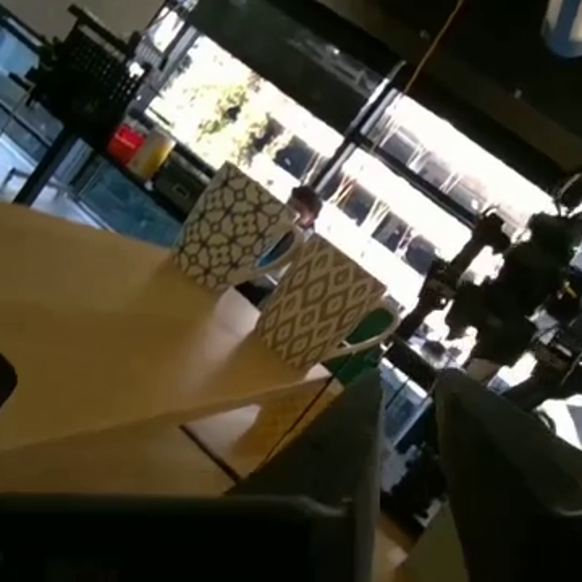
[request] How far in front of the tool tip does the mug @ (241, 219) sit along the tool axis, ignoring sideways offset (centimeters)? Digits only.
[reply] 37.9
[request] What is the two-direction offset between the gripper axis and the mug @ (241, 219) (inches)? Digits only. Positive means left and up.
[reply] 4.7, -1.6
